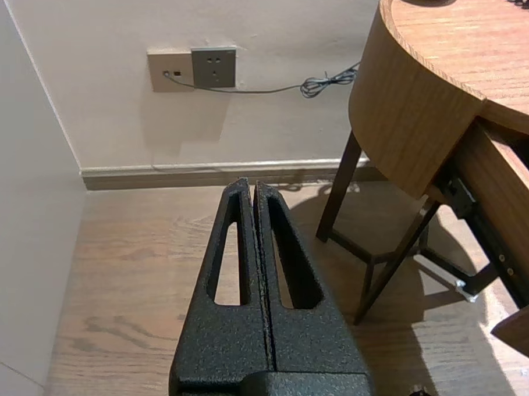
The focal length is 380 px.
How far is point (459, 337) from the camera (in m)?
0.785
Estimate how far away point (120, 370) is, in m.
0.750
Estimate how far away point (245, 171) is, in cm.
101.7
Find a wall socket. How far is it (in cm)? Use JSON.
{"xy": [203, 67], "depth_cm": 75.9}
